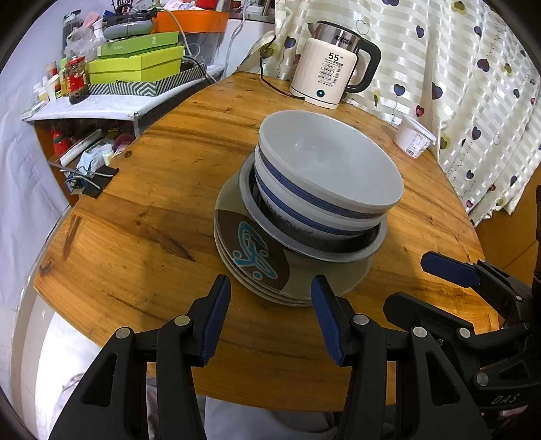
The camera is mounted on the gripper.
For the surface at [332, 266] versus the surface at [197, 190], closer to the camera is the surface at [332, 266].
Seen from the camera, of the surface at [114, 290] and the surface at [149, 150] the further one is the surface at [149, 150].
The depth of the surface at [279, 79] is 56.3 cm.
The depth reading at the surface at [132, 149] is 22.9 cm.
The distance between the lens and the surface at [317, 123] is 16.0 cm.
